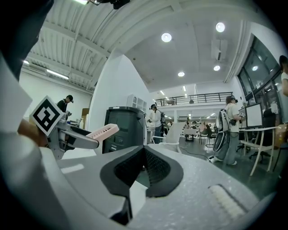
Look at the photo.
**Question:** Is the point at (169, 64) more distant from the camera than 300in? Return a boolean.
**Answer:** false

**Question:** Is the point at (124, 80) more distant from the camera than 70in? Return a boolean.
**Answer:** true

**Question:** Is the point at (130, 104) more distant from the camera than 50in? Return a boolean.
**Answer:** true

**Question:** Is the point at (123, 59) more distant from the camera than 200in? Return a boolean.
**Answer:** false

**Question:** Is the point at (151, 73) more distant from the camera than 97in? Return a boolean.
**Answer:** true

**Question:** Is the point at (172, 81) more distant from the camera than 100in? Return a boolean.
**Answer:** true

